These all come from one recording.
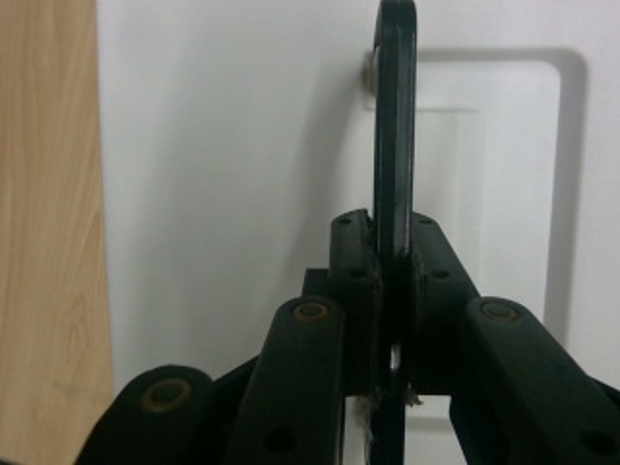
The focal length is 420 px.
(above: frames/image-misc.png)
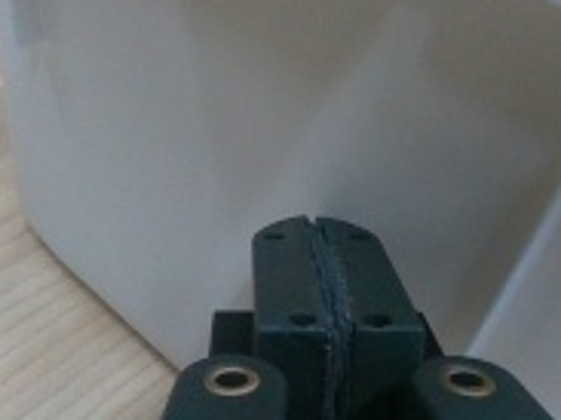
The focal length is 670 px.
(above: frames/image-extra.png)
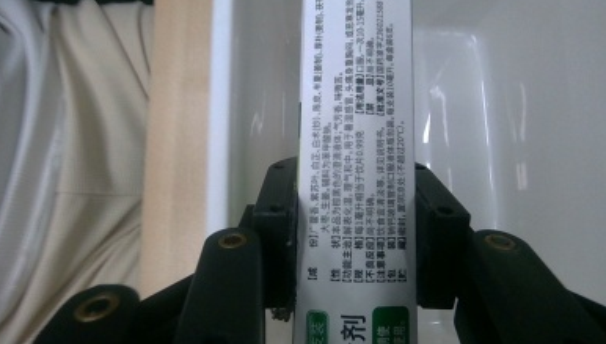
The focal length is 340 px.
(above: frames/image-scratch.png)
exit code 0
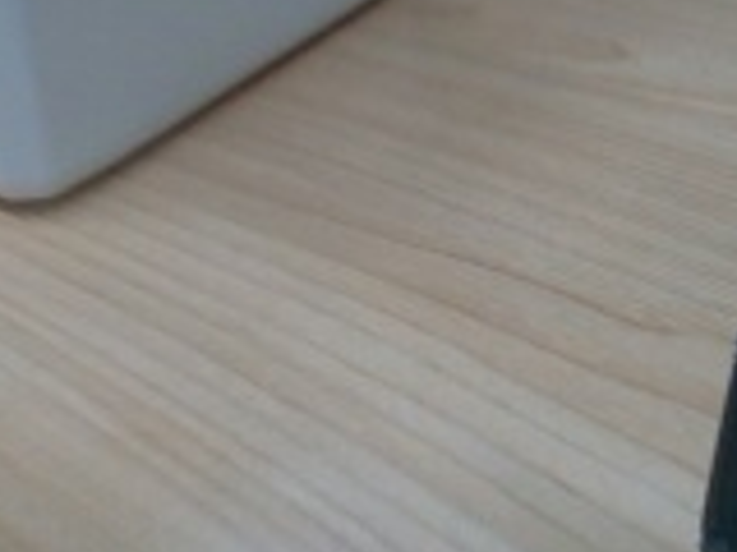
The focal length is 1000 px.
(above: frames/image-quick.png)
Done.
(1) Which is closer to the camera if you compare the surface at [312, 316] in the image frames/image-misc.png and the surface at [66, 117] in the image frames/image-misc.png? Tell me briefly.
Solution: Looks like the surface at [312, 316] in the image frames/image-misc.png.
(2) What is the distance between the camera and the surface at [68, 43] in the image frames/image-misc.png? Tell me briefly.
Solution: 13.7 inches, roughly.
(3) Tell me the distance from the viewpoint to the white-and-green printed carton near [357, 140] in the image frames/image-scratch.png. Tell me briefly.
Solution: Looks like 3.4 inches.
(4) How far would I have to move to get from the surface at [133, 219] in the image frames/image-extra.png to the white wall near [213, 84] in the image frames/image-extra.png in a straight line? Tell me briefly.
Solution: Approximately 2.2 inches.
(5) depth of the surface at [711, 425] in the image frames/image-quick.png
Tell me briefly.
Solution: I'd estimate 6.8 inches.
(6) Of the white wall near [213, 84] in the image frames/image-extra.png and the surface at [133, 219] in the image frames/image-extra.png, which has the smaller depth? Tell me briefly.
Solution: The closer one is the white wall near [213, 84] in the image frames/image-extra.png.
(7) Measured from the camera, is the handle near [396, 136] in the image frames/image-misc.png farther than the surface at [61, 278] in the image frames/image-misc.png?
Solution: Nope.
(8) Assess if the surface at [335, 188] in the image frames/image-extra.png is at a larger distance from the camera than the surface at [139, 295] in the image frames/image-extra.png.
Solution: Nope.
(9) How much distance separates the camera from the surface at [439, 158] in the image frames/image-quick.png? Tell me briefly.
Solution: I'd say 9.1 inches.
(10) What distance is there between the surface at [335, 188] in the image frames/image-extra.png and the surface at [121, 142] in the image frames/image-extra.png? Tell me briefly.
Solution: Best guess: 2.3 inches.
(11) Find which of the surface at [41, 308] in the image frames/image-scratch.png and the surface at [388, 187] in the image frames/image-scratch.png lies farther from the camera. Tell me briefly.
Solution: I think the surface at [41, 308] in the image frames/image-scratch.png.
